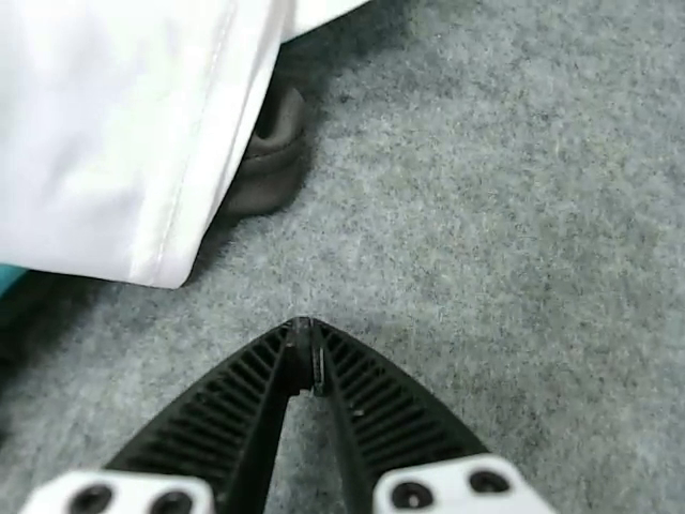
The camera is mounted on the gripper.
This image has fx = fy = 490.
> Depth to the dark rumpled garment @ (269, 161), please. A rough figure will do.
Estimated at 15 centimetres.
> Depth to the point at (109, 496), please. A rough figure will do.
Estimated at 7 centimetres.
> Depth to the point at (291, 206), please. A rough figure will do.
Estimated at 16 centimetres.
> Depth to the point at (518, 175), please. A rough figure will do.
Estimated at 17 centimetres.
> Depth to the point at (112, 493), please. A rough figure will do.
Estimated at 7 centimetres.
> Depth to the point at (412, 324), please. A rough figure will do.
Estimated at 15 centimetres.
